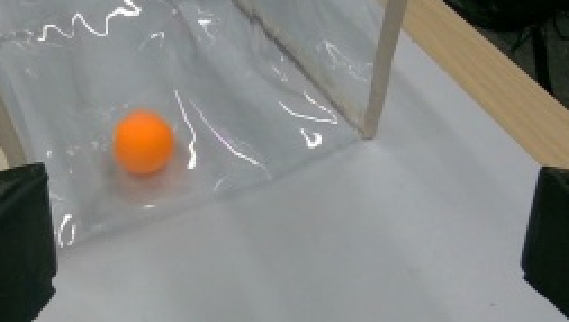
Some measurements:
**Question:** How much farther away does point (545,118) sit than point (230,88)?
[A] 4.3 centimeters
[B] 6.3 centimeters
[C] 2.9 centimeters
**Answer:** [B] 6.3 centimeters

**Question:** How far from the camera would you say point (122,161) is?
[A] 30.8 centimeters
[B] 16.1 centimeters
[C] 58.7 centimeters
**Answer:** [A] 30.8 centimeters

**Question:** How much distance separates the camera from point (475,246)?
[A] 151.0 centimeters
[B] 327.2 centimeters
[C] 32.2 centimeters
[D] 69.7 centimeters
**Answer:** [C] 32.2 centimeters

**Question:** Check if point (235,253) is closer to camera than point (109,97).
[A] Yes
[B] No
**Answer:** [A] Yes

